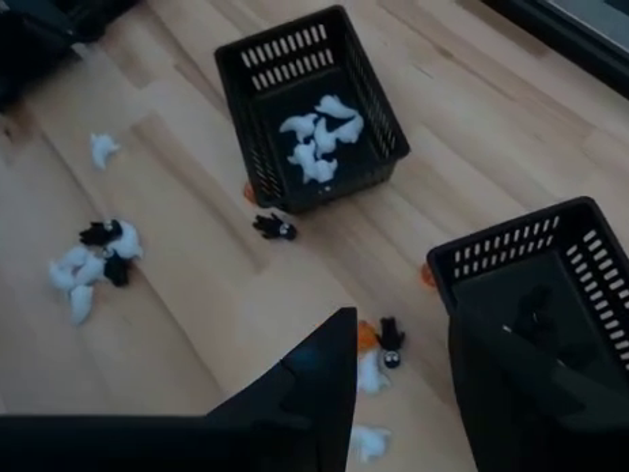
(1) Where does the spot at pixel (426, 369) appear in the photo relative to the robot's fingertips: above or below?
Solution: below
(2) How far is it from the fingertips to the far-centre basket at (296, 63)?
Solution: 34.0 cm
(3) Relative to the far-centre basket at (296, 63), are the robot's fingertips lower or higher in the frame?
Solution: lower
